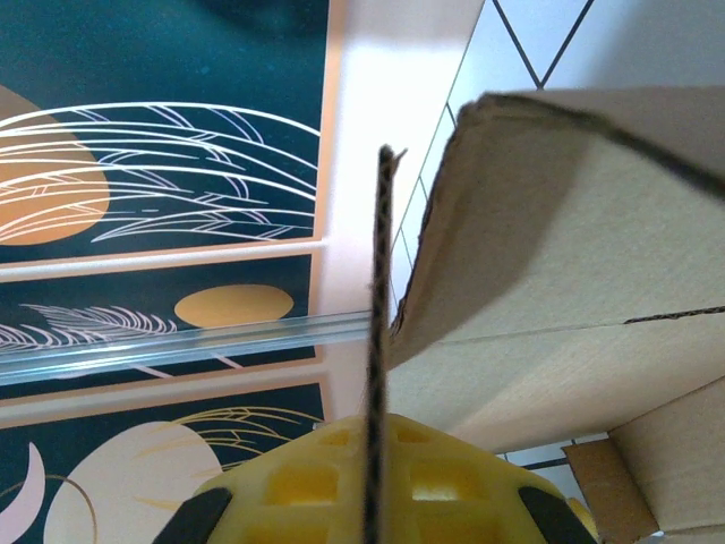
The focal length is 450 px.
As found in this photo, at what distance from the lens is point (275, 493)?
69 millimetres

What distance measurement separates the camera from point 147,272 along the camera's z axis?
22.18 inches

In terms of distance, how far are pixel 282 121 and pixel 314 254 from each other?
0.774 ft

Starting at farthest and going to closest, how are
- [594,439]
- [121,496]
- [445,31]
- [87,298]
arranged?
[121,496] > [87,298] > [445,31] > [594,439]

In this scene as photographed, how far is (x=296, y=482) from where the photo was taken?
7.1 centimetres

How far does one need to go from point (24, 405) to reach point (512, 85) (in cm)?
81.9

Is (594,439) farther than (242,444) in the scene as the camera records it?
No

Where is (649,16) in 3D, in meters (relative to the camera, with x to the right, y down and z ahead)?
(0.123, -0.111, 0.190)

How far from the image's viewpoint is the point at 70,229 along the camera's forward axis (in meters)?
0.461

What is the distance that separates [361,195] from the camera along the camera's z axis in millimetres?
500

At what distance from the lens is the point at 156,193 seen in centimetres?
43.6

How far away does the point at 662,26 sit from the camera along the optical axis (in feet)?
0.605

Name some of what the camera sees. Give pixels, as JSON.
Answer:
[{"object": "curved box wall", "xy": [566, 285]}]

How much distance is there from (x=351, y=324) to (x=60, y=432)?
1.612ft

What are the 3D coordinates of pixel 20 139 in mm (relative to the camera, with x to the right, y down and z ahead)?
(-272, -109, 352)

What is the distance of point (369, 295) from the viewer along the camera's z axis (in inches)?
29.75

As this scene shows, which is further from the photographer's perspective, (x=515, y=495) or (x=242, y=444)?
(x=242, y=444)

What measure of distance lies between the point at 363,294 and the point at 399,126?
0.373 metres
